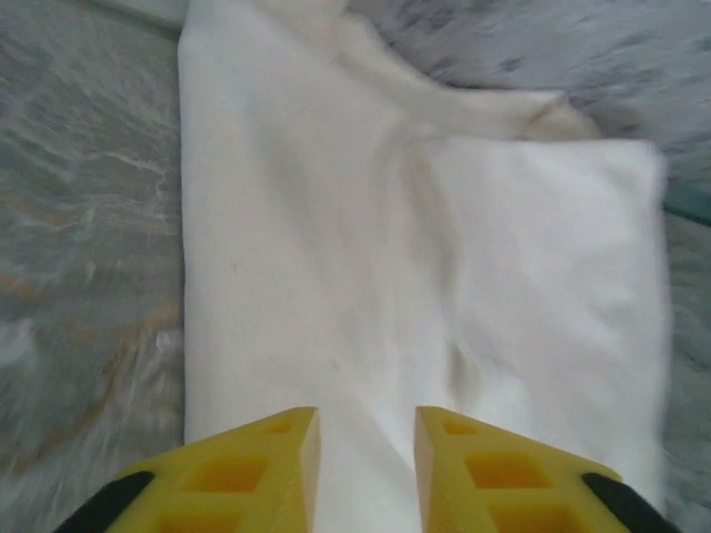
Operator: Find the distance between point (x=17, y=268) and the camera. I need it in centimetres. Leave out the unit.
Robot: 13
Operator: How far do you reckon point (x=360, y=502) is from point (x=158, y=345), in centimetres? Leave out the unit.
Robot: 10
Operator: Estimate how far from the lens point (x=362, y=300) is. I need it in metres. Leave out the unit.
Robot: 0.19
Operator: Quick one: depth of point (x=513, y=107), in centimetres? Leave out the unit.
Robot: 26
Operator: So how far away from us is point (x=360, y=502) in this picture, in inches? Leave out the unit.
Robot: 7
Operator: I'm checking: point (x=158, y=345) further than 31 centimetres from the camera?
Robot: Nope.
